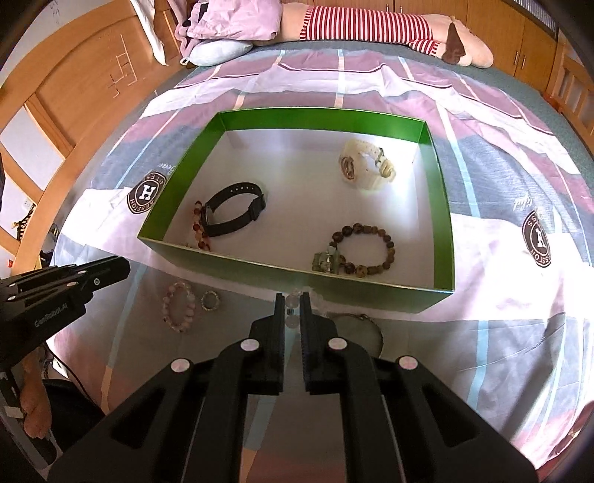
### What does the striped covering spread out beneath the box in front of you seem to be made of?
It seems to be made of fabric.

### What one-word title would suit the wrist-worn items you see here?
Bracelets

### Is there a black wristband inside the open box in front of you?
Yes, there is.

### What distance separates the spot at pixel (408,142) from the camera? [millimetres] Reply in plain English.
The spot at pixel (408,142) has a depth from the camera of 242 millimetres.

